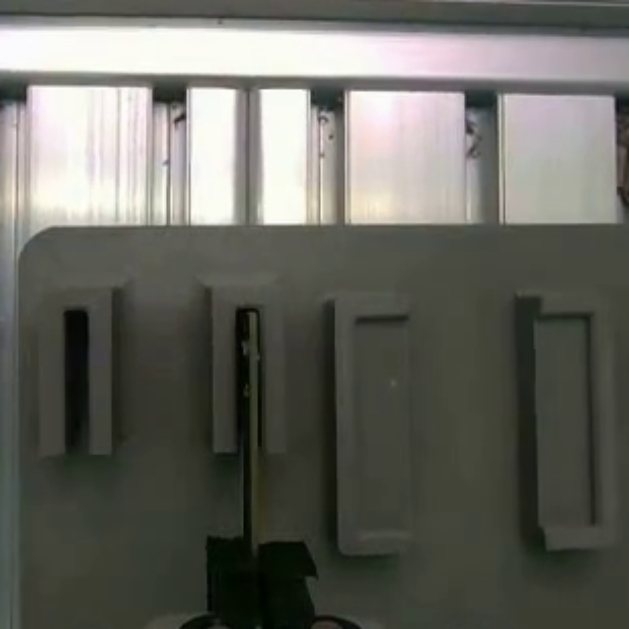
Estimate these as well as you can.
1. Does the grey holder block at pixel column 563, row 331 have a width larger than 1cm? Yes or no?
Yes.
2. Length of the grey holder block at pixel column 563, row 331 (longest side), in centimetres? Round it. Leave out the unit.
6
3. Estimate the distance from the camera to the grey holder block at pixel column 563, row 331. [centimetres] Round it. Leave out the unit.
19
